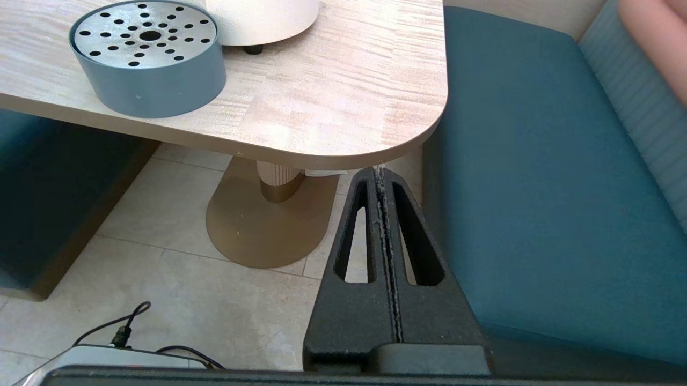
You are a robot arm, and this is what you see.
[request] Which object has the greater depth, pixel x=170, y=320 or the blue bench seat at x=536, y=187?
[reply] pixel x=170, y=320
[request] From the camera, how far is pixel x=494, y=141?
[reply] ~31.4 inches
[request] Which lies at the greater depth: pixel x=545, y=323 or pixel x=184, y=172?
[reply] pixel x=184, y=172
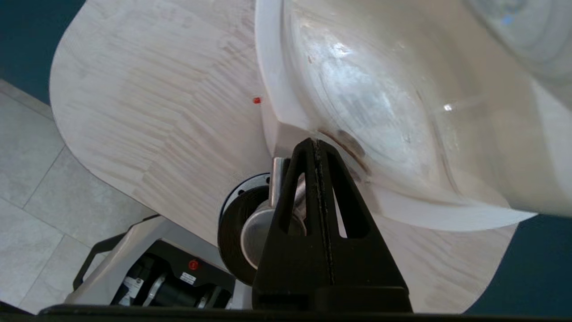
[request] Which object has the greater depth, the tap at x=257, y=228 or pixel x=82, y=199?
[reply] pixel x=82, y=199
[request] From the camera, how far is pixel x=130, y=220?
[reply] ~45.8 inches
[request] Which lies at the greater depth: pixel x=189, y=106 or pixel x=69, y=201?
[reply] pixel x=69, y=201
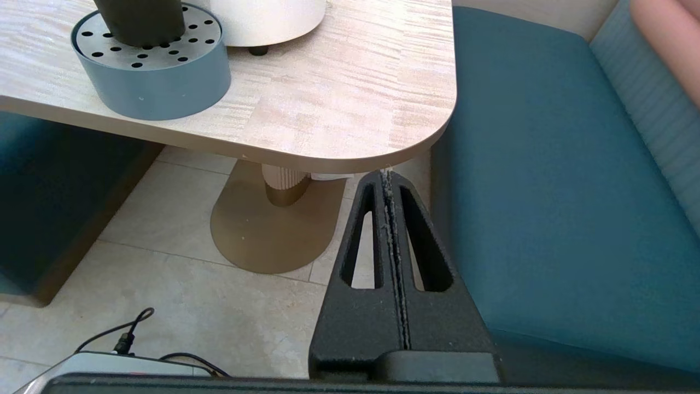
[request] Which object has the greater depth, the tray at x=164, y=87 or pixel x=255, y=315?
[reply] pixel x=255, y=315
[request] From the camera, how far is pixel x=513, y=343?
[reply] ~22.2 inches
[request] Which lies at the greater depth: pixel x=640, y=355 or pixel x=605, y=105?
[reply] pixel x=605, y=105
